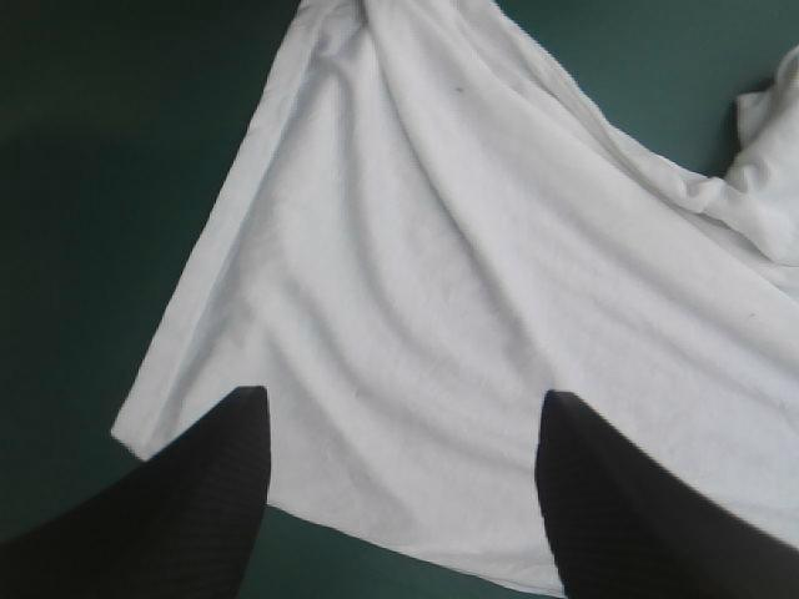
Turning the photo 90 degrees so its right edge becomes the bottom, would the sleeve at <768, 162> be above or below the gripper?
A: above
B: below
B
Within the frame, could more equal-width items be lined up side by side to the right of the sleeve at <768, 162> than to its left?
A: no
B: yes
A
